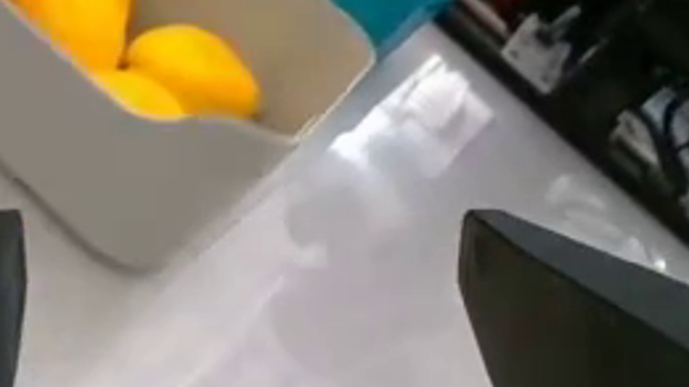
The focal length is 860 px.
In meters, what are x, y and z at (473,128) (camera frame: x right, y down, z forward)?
(0.087, -0.047, 0.636)

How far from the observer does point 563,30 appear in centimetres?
89.1

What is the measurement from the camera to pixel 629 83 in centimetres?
73.7

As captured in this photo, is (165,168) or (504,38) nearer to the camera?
(165,168)

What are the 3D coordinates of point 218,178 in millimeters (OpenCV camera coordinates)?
(-41, -5, 274)

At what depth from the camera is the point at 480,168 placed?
23.40 inches

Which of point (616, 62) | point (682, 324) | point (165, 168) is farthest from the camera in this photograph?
point (616, 62)

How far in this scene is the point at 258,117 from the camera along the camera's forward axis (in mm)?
394

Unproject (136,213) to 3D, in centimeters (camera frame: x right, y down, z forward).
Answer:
(-7.0, 0.7, 28.4)

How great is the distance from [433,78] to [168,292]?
389mm

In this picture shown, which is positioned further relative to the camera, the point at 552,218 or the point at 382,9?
the point at 552,218

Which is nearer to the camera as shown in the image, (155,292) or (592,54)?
(155,292)

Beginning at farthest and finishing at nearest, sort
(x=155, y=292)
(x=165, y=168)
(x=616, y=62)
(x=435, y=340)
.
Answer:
(x=616, y=62)
(x=435, y=340)
(x=155, y=292)
(x=165, y=168)

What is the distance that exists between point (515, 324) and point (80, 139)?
8.13 inches

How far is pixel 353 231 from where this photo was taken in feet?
1.416

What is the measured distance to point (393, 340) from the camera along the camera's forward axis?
0.391 m

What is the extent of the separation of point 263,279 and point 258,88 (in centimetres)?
8.4

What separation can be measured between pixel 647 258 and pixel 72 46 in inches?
19.65

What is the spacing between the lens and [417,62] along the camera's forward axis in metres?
0.663

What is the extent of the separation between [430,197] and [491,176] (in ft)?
0.317

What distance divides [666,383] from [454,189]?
466 millimetres

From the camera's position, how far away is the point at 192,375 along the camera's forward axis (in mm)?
297

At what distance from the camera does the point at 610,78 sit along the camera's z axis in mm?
740
